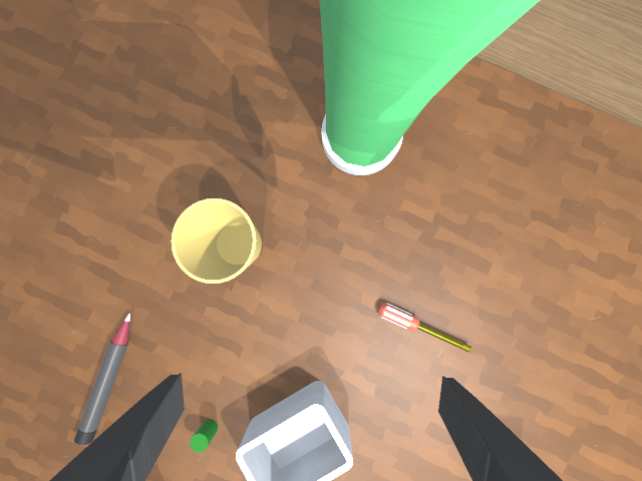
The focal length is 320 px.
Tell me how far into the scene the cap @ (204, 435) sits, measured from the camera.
32.9 centimetres
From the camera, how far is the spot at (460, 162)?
36.7 centimetres
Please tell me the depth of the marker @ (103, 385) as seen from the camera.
34.6 centimetres
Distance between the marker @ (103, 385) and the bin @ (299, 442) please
22.0 centimetres
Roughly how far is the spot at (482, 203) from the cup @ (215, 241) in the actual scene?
30.3 centimetres
